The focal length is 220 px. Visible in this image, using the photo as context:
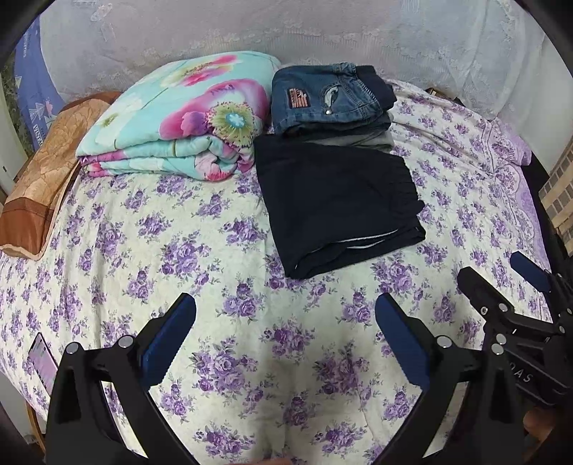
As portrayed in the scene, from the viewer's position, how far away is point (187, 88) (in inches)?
13.59

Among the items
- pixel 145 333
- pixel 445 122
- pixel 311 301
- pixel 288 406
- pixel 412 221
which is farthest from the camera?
pixel 445 122

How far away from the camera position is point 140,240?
0.291 metres

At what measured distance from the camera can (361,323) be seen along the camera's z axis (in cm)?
26.4

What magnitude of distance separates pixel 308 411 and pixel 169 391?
0.554ft

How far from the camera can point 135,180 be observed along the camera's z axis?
34.6 centimetres

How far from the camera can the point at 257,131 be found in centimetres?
34.8

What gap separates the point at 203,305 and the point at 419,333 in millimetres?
243

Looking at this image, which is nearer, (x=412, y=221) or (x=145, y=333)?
(x=145, y=333)

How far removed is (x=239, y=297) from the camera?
10.23 inches

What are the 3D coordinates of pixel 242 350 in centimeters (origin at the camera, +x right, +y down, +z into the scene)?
(-4.9, 13.3, 22.8)

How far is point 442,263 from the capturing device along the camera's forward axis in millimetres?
308

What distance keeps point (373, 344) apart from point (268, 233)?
216 millimetres

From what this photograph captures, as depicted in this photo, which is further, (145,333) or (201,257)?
(201,257)

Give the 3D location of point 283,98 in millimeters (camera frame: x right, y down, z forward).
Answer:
(-3, -243, 338)

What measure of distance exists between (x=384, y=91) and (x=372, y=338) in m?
0.387

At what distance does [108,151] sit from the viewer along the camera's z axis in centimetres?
31.3
